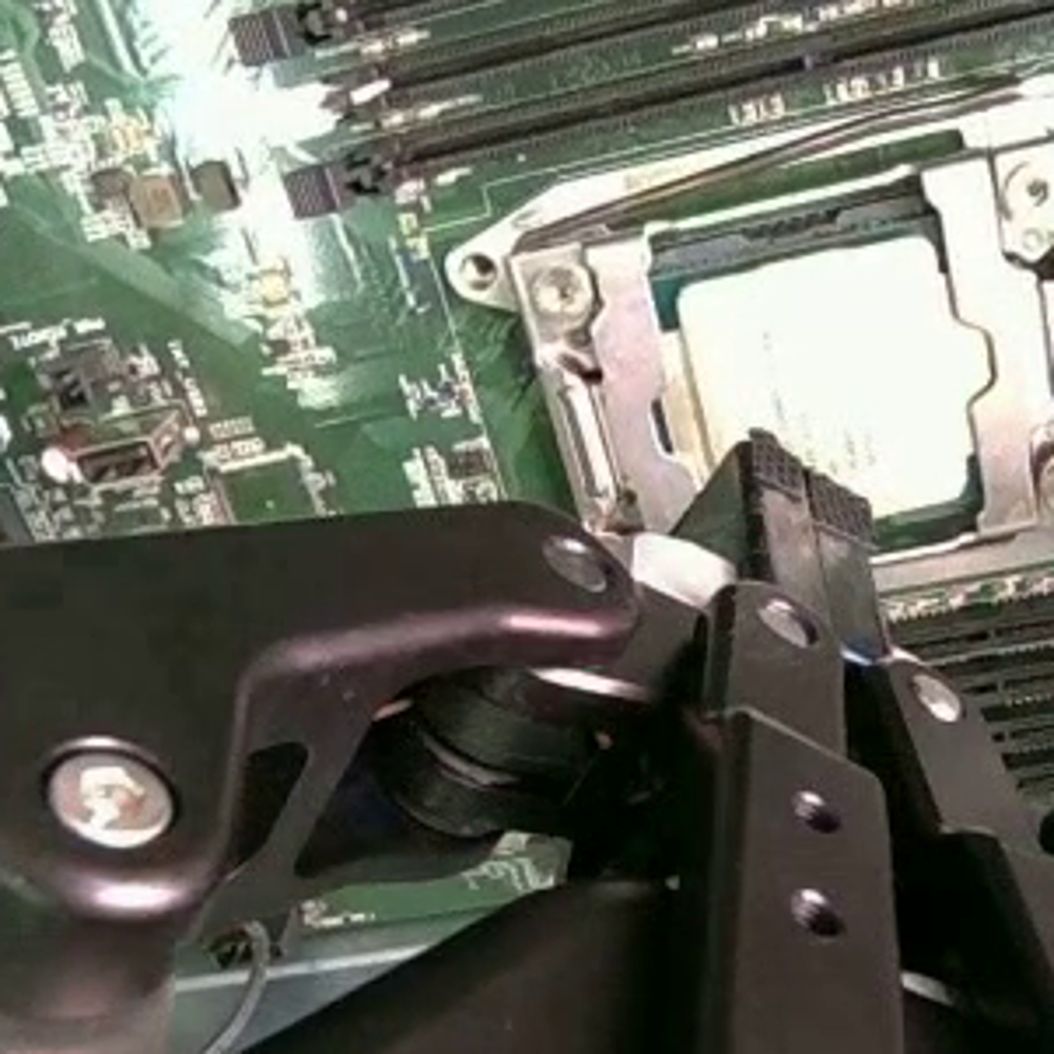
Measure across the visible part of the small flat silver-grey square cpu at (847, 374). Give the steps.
Real size ≈ 4.8 cm
Opposite edges: (667, 374), (989, 374)
Size in pixels = 989 - 667 = 322 px
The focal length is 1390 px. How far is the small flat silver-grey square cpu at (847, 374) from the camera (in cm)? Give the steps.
Distance = focal length × real size / size in pixels = 1390 × 4.8 / 322 = 20.7 cm
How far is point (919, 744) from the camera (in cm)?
12.4
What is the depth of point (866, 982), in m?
0.08
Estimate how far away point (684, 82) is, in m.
0.19
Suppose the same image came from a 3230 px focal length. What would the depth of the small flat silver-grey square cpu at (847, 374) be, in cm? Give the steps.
Distance = focal length × real size / size in pixels = 3230 × 4.8 / 322 = 48.1 cm
